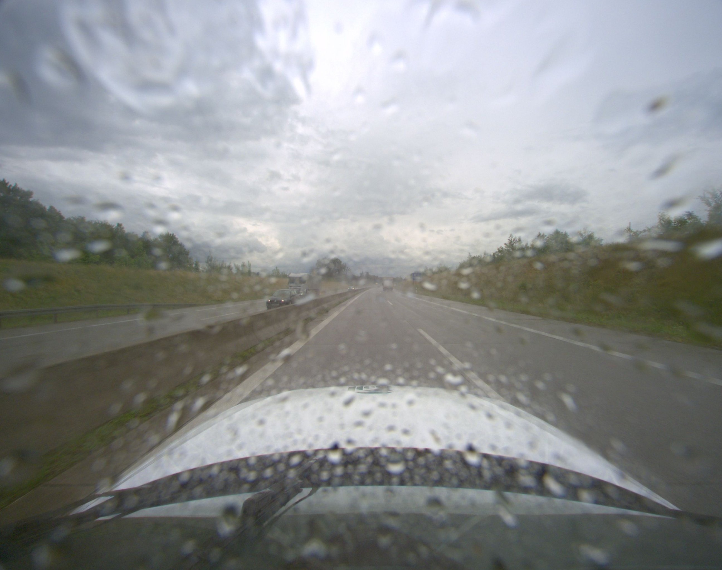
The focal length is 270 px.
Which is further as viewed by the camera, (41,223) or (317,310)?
(41,223)

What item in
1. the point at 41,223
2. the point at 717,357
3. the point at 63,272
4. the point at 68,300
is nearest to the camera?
the point at 717,357

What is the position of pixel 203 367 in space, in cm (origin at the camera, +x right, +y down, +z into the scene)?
(-290, 148, 482)

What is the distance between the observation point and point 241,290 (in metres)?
42.9

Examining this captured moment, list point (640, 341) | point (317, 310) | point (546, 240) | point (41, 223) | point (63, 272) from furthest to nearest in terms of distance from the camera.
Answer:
point (41, 223)
point (546, 240)
point (63, 272)
point (317, 310)
point (640, 341)

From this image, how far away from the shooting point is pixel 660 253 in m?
15.3

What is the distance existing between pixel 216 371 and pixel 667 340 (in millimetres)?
11007

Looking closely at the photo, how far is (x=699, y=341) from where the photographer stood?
7.02 m

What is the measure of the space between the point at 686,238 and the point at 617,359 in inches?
632

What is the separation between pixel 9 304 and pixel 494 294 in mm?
34723

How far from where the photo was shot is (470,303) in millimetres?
21964

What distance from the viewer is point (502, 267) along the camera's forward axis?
34558mm

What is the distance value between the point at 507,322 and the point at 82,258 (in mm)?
35269

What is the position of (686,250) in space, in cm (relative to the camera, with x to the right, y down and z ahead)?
(1657, -170, 1398)

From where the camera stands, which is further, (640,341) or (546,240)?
(546,240)

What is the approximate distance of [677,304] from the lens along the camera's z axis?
1066cm

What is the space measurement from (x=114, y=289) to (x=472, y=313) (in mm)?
27718

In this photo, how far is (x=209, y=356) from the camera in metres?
5.07

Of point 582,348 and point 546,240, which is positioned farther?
point 546,240

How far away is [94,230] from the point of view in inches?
2123

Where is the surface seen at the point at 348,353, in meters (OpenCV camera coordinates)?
(-0.40, 1.56, 6.13)

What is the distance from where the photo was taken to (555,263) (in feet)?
78.0

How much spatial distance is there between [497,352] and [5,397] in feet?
23.7
